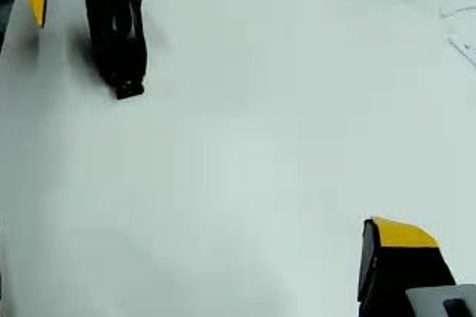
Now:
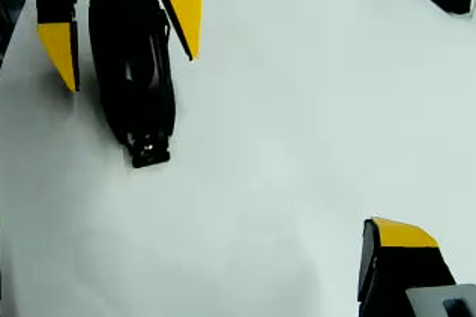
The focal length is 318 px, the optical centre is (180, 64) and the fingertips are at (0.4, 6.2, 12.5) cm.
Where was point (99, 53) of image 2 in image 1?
[92, 14]
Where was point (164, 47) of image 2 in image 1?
[138, 9]
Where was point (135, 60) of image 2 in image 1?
[119, 16]
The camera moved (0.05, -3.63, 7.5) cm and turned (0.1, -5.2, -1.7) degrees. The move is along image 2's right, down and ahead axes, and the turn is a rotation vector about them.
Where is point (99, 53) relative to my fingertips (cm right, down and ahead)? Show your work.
Same point in image 1: (92, 14)
Lens distortion: small
Without the rotation = (92, 14) rotated by (-0.1, 5.2, 1.7) degrees = (124, 13)
Shift in y = 13 - 53 = -40 px
Pixels from centre = 13 - 64 = -51 px
Depth = (focal length * move down - pixels from centre * move ahead) / shift = (318 * (-3.63) - (-51) * 7.5) / (-40) = (-1154.34 - (-382.5)) / (-40) = -771.84 / (-40) = 19.3 cm
Right of the camera = (x - centre x) * depth / focal length = (99 - 180) * 19.3 / 318 = -4.9 cm
Down from the camera = (y - centre y) * depth / focal length = (53 - 64) * 19.3 / 318 = -0.7 cm
From the fingertips = (right, down, depth) - fingertips = (-4.9, -0.7, 19.3) - (0.4, 6.2, 12.5) = (-5.3, -6.9, 6.8) cm
If I closed now, would that point be between the fingertips? no
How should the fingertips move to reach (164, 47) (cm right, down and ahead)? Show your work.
Same point in image 1: (138, 9)
Lens distortion: small
Without the rotation = (138, 9) rotated by (-0.1, 5.2, 1.7) degrees = (169, 9)
Shift in y = 9 - 47 = -38 px
Pixels from centre = 9 - 64 = -55 px
Depth = (focal length * move down - pixels from centre * move ahead) / shift = (318 * (-3.63) - (-55) * 7.5) / (-38) = (-1154.34 - (-412.5)) / (-38) = -741.84 / (-38) = 19.5 cm
Right of the camera = (x - centre x) * depth / focal length = (164 - 180) * 19.5 / 318 = -1.0 cm
Down from the camera = (y - centre y) * depth / focal length = (47 - 64) * 19.5 / 318 = -1.0 cm
From the fingertips = (right, down, depth) - fingertips = (-1.0, -1.0, 19.5) - (0.4, 6.2, 12.5) = (-1.4, -7.2, 7.0) cm
If I closed now, would that point be between the fingertips? no
